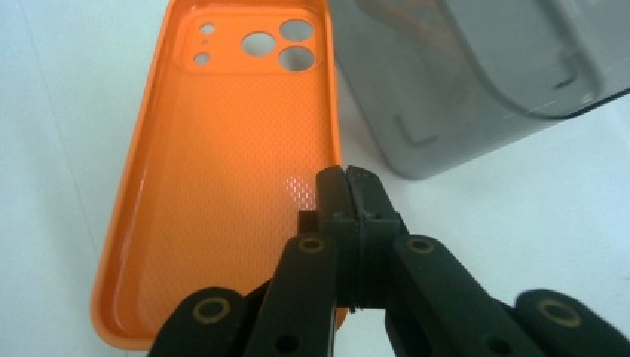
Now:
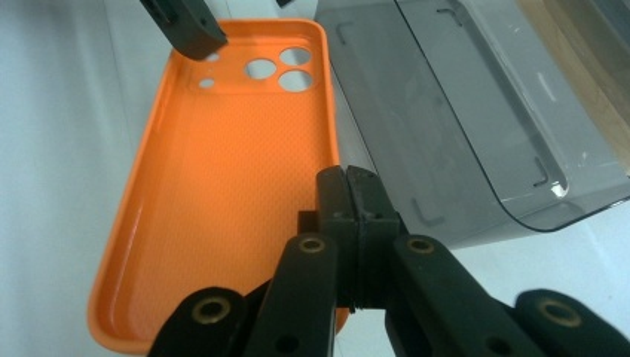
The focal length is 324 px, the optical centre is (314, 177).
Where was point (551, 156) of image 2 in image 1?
[583, 50]
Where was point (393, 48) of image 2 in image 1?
out of view
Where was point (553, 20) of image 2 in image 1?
out of view
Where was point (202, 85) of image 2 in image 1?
moved
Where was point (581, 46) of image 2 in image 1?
out of view
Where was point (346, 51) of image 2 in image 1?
out of view
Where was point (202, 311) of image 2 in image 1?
on the gripper
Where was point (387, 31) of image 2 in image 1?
out of view
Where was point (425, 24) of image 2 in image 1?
out of view
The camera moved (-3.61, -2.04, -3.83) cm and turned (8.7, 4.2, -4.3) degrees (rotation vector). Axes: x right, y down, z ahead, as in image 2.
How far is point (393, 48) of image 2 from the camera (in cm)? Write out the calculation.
Match in image 1: out of view, so can't triangulate
Estimated depth ~ 18.1 cm
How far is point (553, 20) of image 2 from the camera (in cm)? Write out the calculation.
Match in image 1: out of view, so can't triangulate
Estimated depth ~ 31.8 cm
